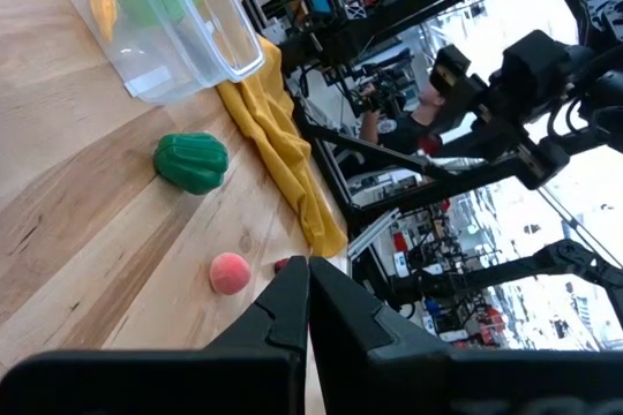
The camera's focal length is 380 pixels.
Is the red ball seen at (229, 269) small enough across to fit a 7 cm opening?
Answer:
yes
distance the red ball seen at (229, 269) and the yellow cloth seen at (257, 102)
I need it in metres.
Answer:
0.28 m
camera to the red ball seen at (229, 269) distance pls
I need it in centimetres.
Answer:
30 cm
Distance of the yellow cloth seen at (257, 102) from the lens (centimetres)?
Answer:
50 cm
